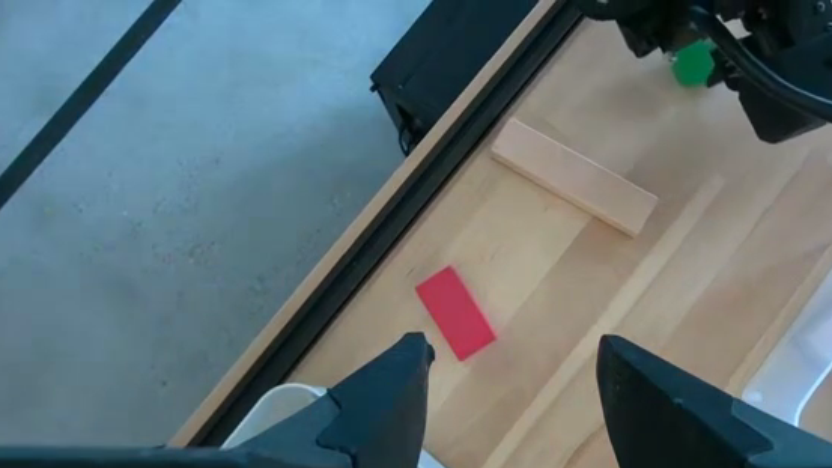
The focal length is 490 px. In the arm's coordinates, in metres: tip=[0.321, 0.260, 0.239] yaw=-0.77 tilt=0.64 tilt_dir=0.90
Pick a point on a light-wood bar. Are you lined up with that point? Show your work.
Light-wood bar: at (575, 178)
Where the gripper would land if lowered vertically: (509, 401)
Gap right in the image ≈ 0.050 m
Gap up in the image ≈ 0.153 m
Image right, in the arm's axes = (cos(yaw), sin(yaw)) = (cos(-0.77), sin(-0.77)) = (0.718, -0.696)
Image up, in the arm's axes = (-sin(yaw), cos(yaw)) = (0.696, 0.718)
Move = gap right × image right + gap up × image up = 0.050 × (0.718, -0.696) + 0.153 × (0.696, 0.718) = (0.142, 0.075) m
Goal = tip + move = (0.321, 0.260) + (0.142, 0.075) = (0.463, 0.335) m
Length of the move = √(0.142² + 0.075²) = 0.161 m
Lined up (within 0.02 m)? 0.161 ≥ 0.02, so no
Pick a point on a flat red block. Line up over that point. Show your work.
Flat red block: at (456, 313)
Where the gripper would land if lowered vertically: (509, 401)
Gap right in the image ≈ -0.035 m
Gap up in the image ≈ 0.058 m
Image right, in the arm's axes = (cos(yaw), sin(yaw)) = (cos(-0.77), sin(-0.77)) = (0.718, -0.696)
Image up, in the arm's axes = (-sin(yaw), cos(yaw)) = (0.696, 0.718)
Move = gap right × image right + gap up × image up = -0.035 × (0.718, -0.696) + 0.058 × (0.696, 0.718) = (0.015, 0.066) m
Goal = tip + move = (0.321, 0.260) + (0.015, 0.066) = (0.336, 0.326) m
Length of the move = √(0.015² + 0.066²) = 0.068 m
Lined up to begin with (within 0.02 m)? 0.068 ≥ 0.02, so no
